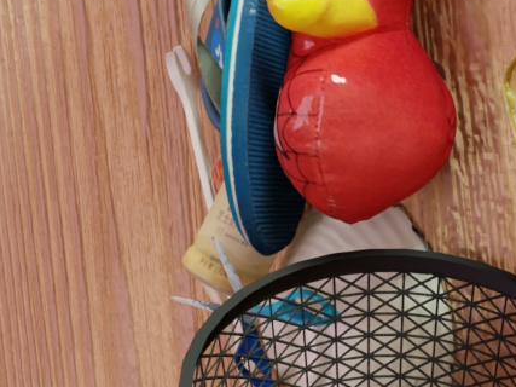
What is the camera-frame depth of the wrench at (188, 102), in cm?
88.8
